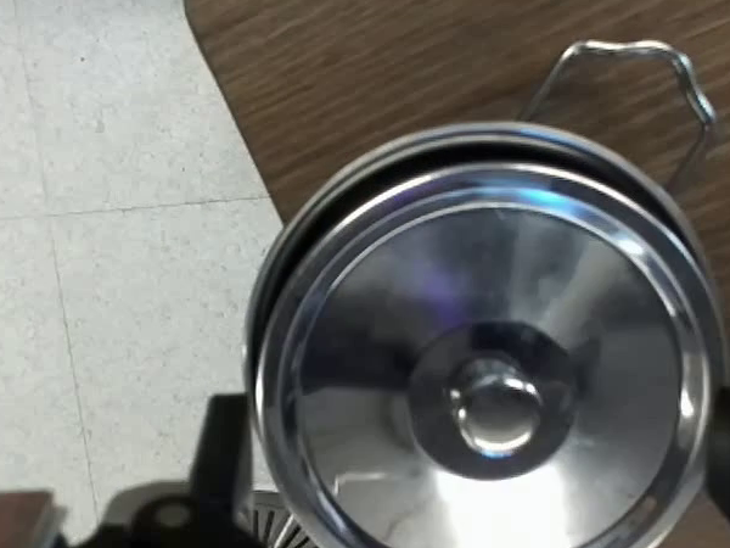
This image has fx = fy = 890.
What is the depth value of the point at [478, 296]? It's roughly 0.162 m from the lens.
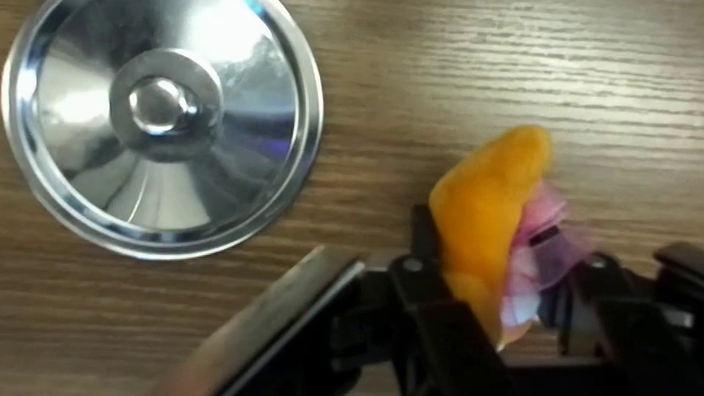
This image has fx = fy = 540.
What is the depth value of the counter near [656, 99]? It's roughly 0.187 m from the lens.
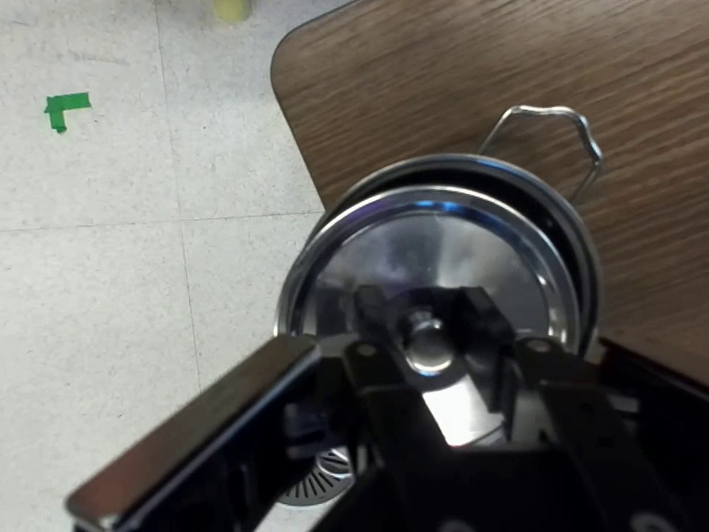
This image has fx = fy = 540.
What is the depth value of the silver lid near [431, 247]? It's roughly 0.177 m from the lens.
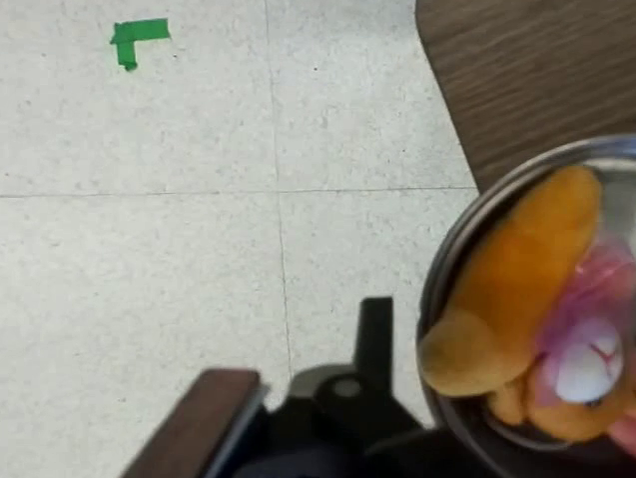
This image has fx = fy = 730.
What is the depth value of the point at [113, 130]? It's roughly 1.001 m from the lens.
